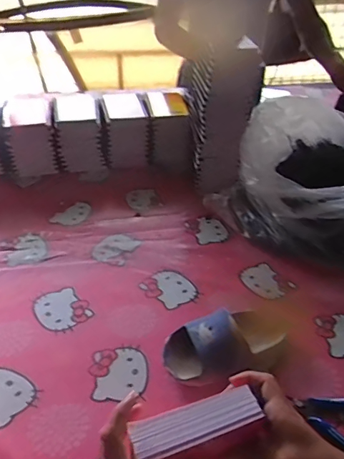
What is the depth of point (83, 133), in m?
0.91
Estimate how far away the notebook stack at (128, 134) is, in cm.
99.2
